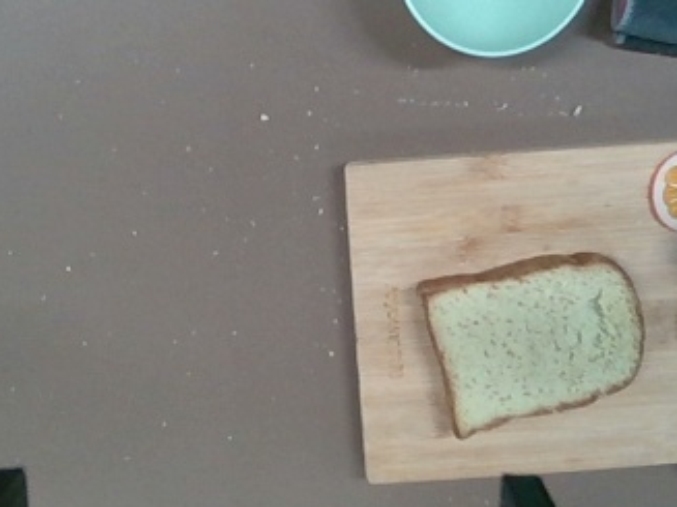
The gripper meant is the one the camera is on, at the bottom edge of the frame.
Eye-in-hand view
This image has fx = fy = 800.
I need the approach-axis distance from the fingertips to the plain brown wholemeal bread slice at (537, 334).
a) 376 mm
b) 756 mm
a
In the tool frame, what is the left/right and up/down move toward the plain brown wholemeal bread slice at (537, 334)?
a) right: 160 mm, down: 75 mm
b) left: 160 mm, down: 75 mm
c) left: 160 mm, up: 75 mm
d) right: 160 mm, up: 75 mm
a
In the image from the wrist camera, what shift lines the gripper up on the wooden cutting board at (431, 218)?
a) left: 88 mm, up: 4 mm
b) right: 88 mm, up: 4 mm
b
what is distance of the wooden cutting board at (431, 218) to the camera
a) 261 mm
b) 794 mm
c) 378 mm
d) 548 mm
d
